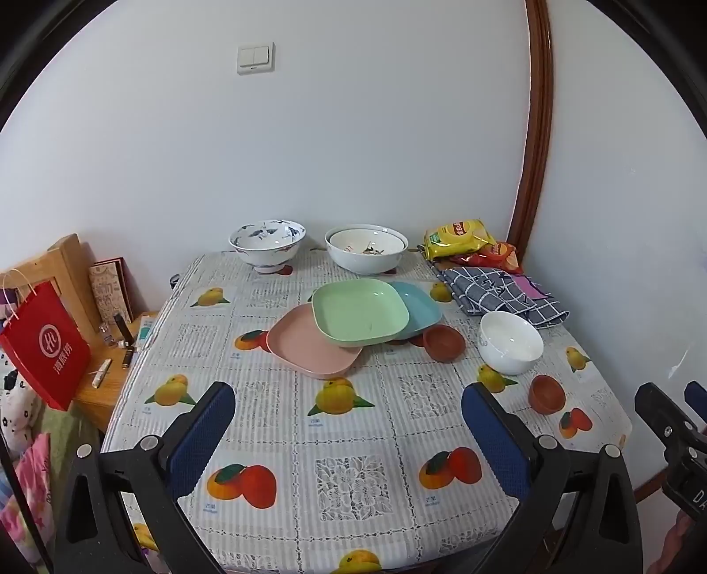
which of the spot at 295,470 and the spot at 379,173 does the camera see from farther away
1. the spot at 295,470
2. the spot at 379,173

2

What distance separates the spot at 429,397 from the camera?
1. 0.182m
2. 0.355m

2

does the spot at 391,436 sit further than 0.13m away from the lens
1. No
2. Yes

2

Does the gap between the lens and the spot at 242,274 exceed 0.3m?
1. Yes
2. No

1

Checking: how far is the spot at 123,285 from my camera right now?
1. 0.220m
2. 0.632m
3. 1.071m
4. 0.373m

2

i need the depth for the spot at 387,458
1. 0.283m
2. 0.168m

1

